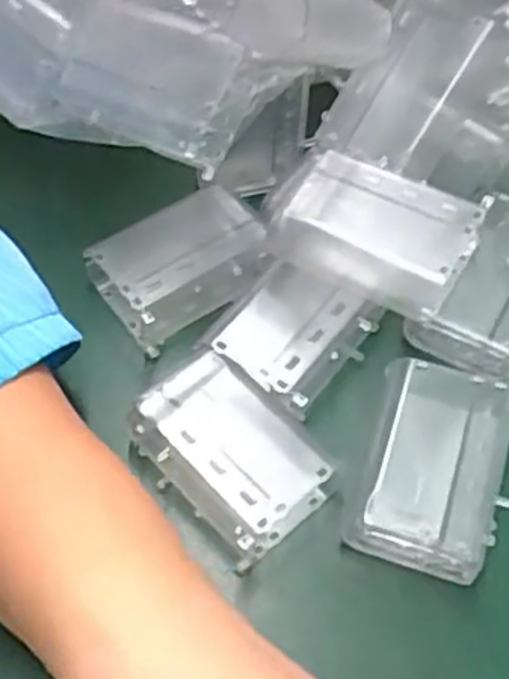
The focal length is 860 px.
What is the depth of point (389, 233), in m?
0.258
